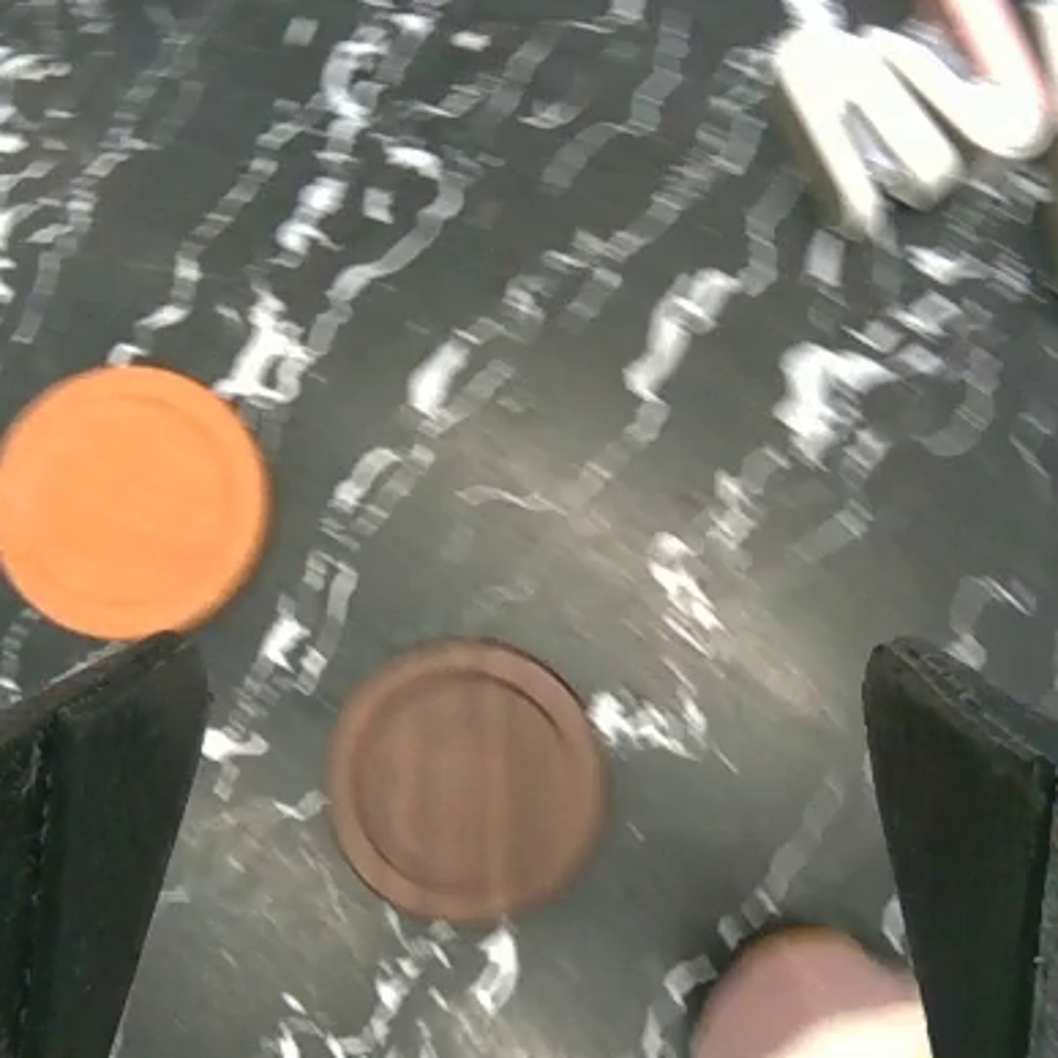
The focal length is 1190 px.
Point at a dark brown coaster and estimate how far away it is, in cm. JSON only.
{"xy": [464, 783], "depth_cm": 38.0}
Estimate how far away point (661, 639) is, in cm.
39.3
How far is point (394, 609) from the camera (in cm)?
39.1
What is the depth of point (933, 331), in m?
0.408
